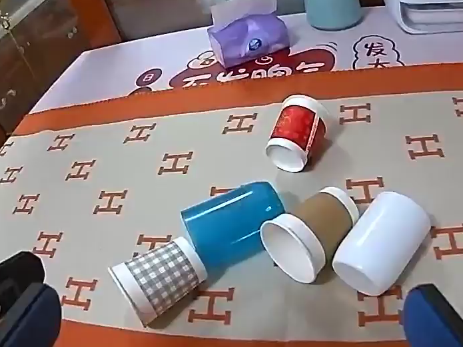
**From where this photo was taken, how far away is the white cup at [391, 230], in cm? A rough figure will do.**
35 cm.

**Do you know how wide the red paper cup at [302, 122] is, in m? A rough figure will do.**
0.06 m.

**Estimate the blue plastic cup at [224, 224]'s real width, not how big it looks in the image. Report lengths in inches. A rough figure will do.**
3 in.

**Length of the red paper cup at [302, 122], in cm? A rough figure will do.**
10 cm.

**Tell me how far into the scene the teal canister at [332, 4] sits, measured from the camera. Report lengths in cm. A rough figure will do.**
72 cm.

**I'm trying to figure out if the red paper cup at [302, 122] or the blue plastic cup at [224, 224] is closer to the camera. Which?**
The blue plastic cup.

